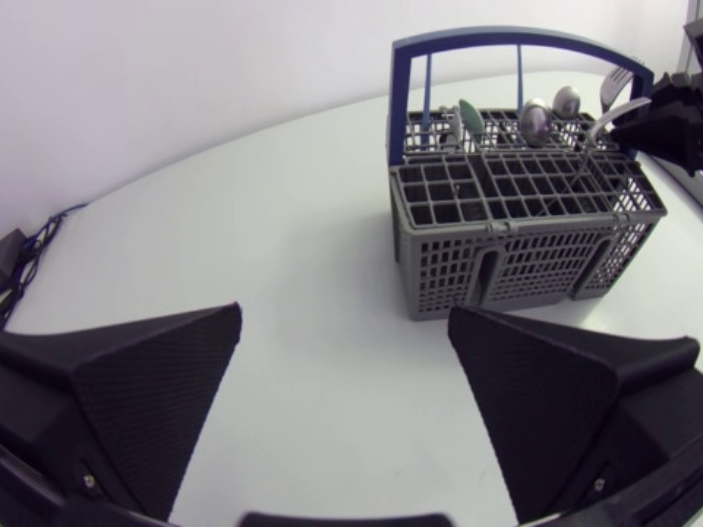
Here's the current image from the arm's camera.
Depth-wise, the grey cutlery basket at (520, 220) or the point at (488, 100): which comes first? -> The grey cutlery basket at (520, 220)
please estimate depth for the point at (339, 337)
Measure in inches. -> 11.2in
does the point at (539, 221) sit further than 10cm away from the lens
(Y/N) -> Y
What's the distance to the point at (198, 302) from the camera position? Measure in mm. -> 324mm
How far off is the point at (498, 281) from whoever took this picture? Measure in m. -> 0.234m
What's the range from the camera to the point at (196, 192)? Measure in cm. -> 44.2cm
